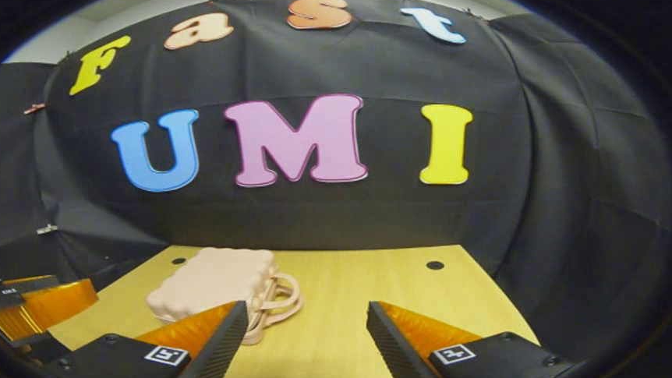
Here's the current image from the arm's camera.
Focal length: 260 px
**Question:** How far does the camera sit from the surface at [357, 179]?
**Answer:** 27.7 inches from the camera.

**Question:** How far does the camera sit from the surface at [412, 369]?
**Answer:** 3.0 inches from the camera.

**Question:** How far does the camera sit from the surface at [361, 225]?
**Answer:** 29.9 inches from the camera.

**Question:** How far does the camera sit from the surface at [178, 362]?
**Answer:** 2.3 inches from the camera.

